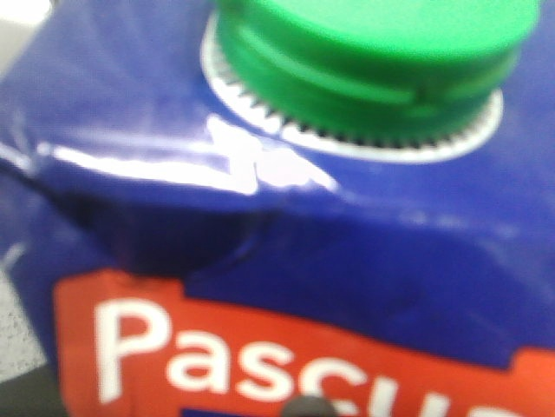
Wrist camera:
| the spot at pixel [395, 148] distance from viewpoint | 0.028 meters |
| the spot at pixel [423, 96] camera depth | 0.026 meters |
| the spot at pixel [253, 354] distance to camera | 0.031 meters |
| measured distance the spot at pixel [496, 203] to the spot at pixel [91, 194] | 0.024 meters |
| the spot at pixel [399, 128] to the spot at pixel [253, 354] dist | 0.019 meters |
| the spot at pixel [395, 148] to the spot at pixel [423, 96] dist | 0.004 meters |
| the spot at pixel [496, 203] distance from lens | 0.026 meters |
